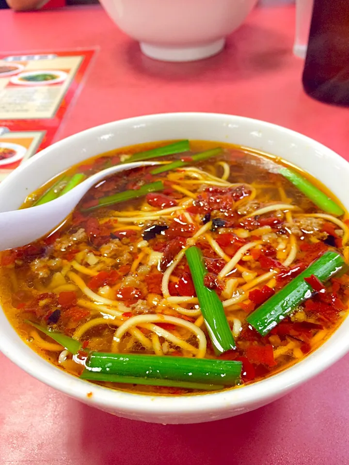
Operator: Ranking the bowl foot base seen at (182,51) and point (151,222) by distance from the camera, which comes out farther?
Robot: Looks like the bowl foot base seen at (182,51).
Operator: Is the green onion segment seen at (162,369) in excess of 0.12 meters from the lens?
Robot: Yep
